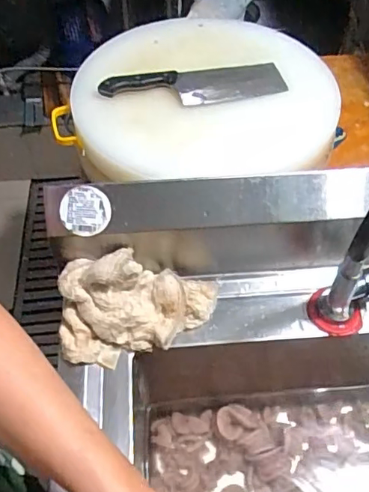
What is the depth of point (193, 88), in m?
0.769
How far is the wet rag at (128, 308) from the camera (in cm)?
52.0
